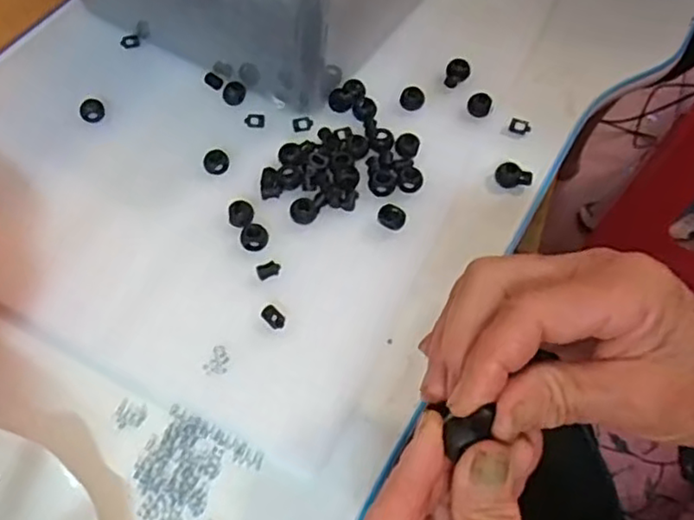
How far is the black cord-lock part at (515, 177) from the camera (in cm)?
45.1
